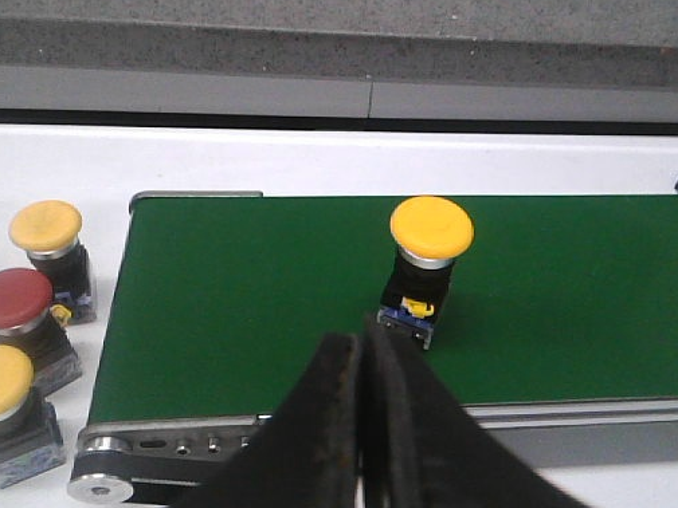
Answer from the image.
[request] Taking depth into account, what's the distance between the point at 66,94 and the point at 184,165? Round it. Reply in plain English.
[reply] The Euclidean distance from the point at 66,94 to the point at 184,165 measures 0.11 m.
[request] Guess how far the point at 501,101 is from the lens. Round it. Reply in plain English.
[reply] Seen from the camera, the point at 501,101 lies at a depth of 0.56 m.
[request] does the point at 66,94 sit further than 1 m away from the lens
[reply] no
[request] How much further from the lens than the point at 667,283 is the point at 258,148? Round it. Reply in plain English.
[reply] The depth of the point at 258,148 exceeds that of the point at 667,283 by 0.17 m.
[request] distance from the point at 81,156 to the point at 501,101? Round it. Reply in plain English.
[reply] The point at 81,156 and the point at 501,101 are 0.35 m apart.
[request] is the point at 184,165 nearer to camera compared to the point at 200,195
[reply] no
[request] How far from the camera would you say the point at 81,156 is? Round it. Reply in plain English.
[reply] The z-distance from the camera to the point at 81,156 is 0.53 m.
